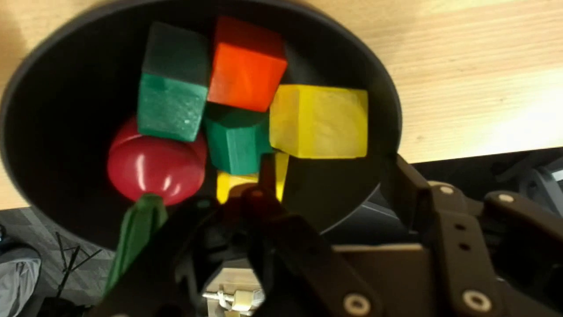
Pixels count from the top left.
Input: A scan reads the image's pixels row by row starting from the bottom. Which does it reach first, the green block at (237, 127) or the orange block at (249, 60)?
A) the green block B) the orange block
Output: A) the green block
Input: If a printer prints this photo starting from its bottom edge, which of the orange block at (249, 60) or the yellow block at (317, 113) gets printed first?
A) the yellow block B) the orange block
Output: A) the yellow block
